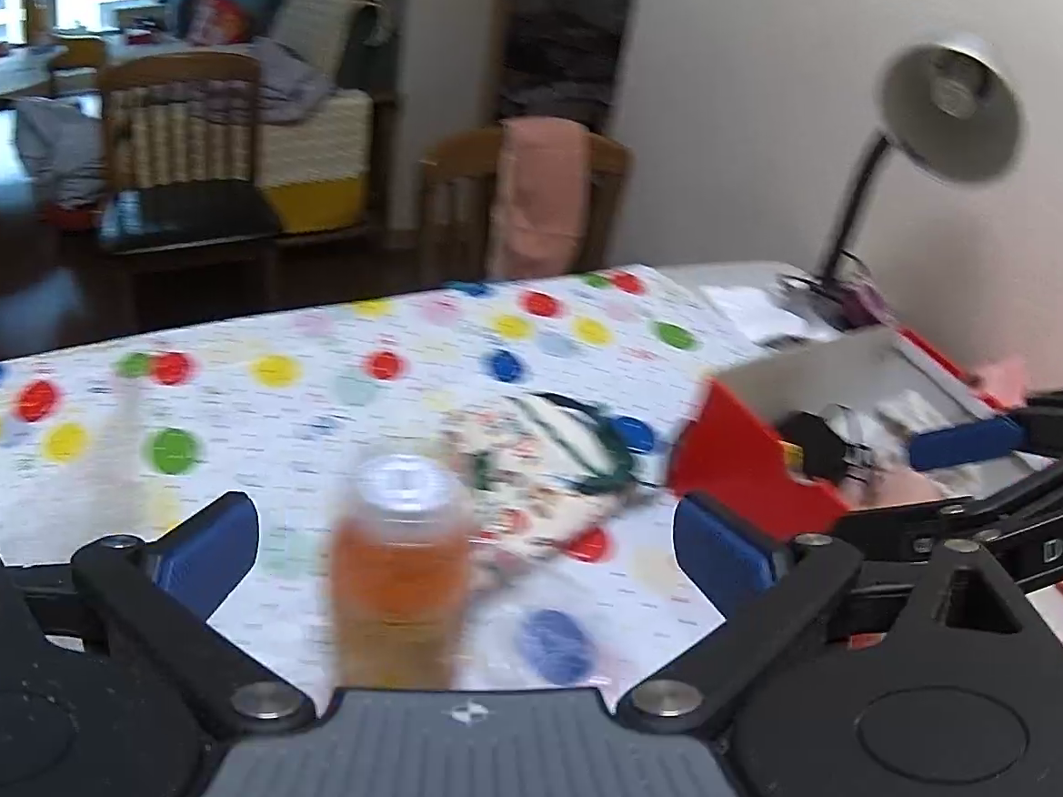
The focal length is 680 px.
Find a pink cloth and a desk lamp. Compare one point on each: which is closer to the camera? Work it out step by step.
Pink cloth: at (542, 191), depth ≈ 117.1 cm
Desk lamp: at (951, 109), depth ≈ 45.3 cm
Compare the depths: 45.3 < 117.1
Closer to the camera: desk lamp
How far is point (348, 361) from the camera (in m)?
0.58
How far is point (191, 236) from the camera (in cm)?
143.6
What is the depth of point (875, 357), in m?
0.55
